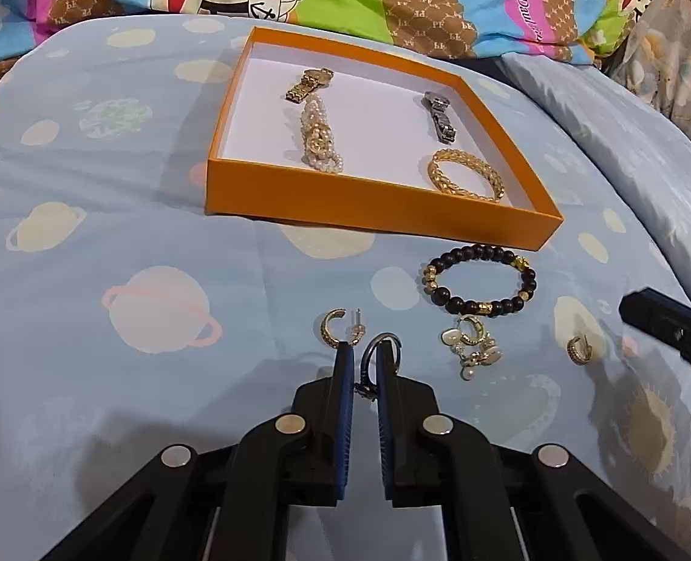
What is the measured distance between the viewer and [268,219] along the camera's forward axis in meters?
0.18

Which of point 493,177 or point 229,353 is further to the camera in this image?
point 493,177

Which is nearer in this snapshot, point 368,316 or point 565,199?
point 368,316

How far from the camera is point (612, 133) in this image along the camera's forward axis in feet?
1.35

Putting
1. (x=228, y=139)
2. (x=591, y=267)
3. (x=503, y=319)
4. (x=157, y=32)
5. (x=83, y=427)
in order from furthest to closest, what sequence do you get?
(x=157, y=32)
(x=591, y=267)
(x=228, y=139)
(x=503, y=319)
(x=83, y=427)

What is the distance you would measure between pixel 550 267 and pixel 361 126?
0.547ft

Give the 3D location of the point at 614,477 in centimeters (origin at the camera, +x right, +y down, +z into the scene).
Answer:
(14.1, 11.0, 14.1)

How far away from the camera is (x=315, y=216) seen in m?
0.18

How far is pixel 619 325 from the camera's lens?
0.21 metres

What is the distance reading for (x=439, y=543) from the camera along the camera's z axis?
0.11m

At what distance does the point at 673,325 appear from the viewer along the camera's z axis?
0.13 metres

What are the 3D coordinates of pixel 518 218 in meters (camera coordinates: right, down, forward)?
(0.100, -0.035, 0.197)

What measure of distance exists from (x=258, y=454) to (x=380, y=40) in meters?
0.55

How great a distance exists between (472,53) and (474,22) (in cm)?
6.1

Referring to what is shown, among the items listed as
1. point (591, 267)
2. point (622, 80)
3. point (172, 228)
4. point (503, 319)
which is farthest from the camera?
point (622, 80)

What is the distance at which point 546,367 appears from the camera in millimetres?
172

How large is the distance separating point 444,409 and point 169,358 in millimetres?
111

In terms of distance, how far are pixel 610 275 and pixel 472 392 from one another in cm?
18.6

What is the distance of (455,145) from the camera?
0.926 ft

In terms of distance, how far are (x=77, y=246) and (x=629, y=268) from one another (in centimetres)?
39.3

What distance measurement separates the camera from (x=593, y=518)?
46 mm

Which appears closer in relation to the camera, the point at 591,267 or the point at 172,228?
the point at 172,228

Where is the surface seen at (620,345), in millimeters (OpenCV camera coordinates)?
(183, 47, 200)
